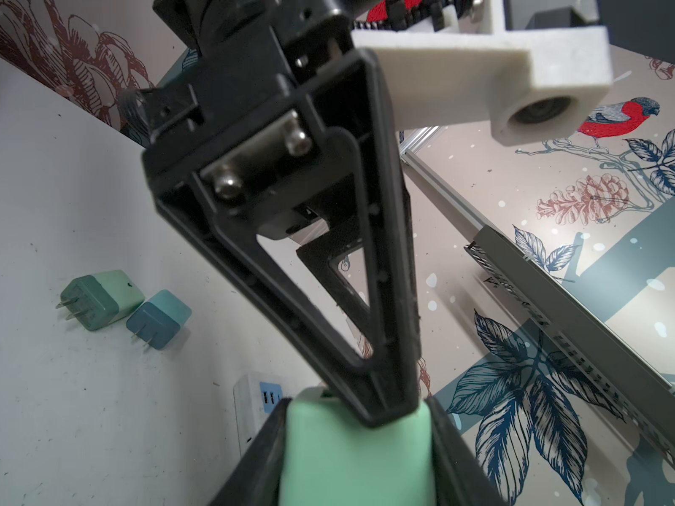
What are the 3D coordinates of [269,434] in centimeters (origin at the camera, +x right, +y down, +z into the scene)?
(-1.8, 4.5, 7.8)

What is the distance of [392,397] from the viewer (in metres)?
0.069

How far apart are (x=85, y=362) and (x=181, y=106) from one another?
0.266 meters

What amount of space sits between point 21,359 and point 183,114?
0.843ft

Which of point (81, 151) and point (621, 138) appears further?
point (621, 138)

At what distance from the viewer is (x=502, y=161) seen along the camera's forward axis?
28.21 inches

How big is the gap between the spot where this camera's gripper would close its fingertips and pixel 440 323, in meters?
0.633

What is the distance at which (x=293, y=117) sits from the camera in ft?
0.221

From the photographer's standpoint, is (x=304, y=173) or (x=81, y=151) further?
(x=81, y=151)

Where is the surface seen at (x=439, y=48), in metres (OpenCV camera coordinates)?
(0.033, -0.061, 0.088)

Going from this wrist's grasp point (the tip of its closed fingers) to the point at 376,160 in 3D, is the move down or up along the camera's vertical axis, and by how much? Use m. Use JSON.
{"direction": "up", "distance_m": 0.070}

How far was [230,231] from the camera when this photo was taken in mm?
76

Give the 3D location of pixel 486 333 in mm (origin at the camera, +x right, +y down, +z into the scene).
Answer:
(331, 167, 609)

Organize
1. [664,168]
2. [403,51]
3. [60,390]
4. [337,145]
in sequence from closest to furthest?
[337,145] < [403,51] < [60,390] < [664,168]

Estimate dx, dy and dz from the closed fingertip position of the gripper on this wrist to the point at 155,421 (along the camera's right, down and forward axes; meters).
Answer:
(-0.162, 0.087, 0.165)

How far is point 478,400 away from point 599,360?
0.260m

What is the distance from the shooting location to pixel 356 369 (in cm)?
7.1

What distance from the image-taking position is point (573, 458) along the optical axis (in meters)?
0.467

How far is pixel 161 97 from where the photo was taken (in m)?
0.081

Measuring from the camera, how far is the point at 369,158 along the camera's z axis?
0.070 meters

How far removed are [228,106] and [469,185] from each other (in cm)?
78.7

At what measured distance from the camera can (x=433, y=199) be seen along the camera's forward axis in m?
0.792

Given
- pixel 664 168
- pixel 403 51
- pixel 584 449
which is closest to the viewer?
pixel 403 51

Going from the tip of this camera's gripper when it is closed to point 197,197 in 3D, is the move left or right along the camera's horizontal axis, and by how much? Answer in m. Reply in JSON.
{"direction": "left", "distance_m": 0.041}

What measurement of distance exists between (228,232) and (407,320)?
5.0 centimetres

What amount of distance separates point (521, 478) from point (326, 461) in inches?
24.93

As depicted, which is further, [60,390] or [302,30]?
[60,390]
